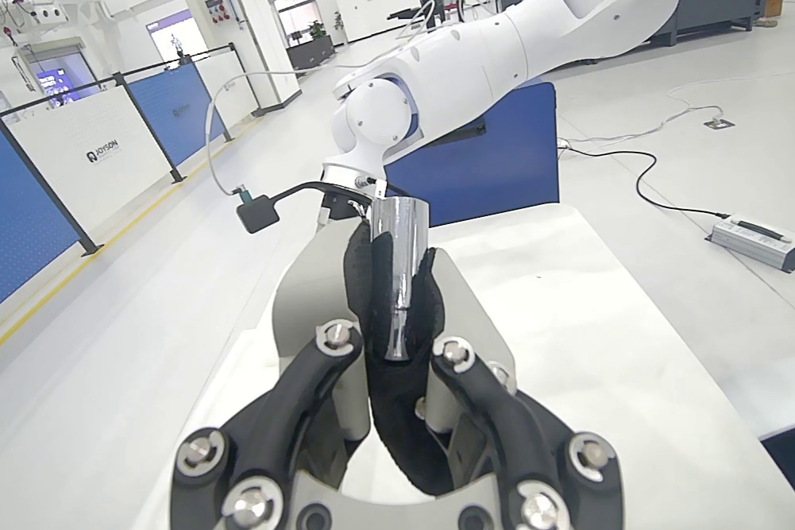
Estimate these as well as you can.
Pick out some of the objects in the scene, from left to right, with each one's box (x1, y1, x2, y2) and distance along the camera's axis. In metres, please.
- white barrier panel: [10, 87, 169, 229], 3.212 m
- blue barrier panel: [129, 64, 222, 165], 4.284 m
- white barrier panel: [195, 52, 260, 130], 5.560 m
- dark gray cabinet: [288, 35, 335, 70], 7.067 m
- blue panel: [386, 82, 559, 226], 0.762 m

